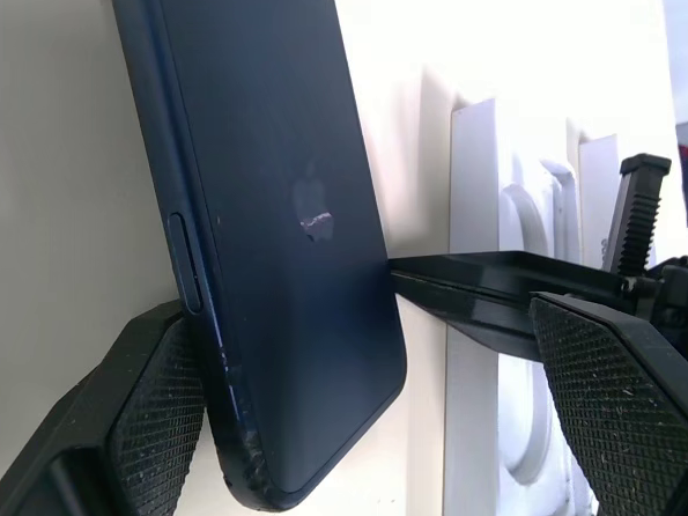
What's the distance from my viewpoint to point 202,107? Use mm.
78 mm.
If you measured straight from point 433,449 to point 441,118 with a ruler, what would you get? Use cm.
12.4 cm.
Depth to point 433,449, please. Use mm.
157 mm.
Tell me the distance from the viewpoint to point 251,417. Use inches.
3.1 in.
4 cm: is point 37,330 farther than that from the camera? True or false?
True.
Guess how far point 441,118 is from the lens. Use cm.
18.2 cm.
